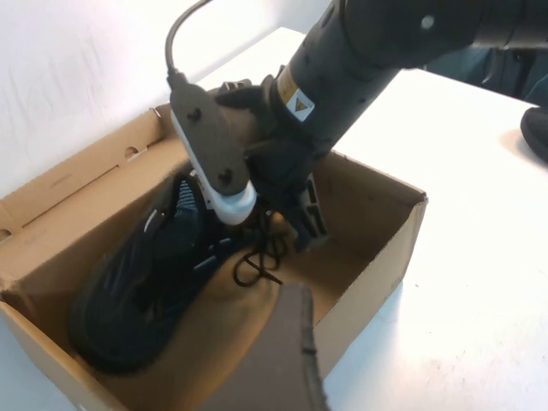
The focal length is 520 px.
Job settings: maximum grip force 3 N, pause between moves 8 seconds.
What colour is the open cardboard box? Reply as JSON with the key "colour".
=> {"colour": "brown"}
In this picture, how far from the camera is the box at (x=368, y=275), in cm? Roughly is fine. Digits only.
=> 44
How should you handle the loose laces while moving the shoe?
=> Gently, without snagging or pulling them
I want to know how far point (x=304, y=175) is from the camera. I need it in cm. Roughly is fine. Digits only.
=> 36
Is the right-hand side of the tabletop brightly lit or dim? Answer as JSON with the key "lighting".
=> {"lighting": "brightly lit"}
How much more distant than point (x=473, y=362) is point (x=32, y=42), in cm? Roughly is fine. Digits only.
=> 11
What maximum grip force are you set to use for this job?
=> 3 N
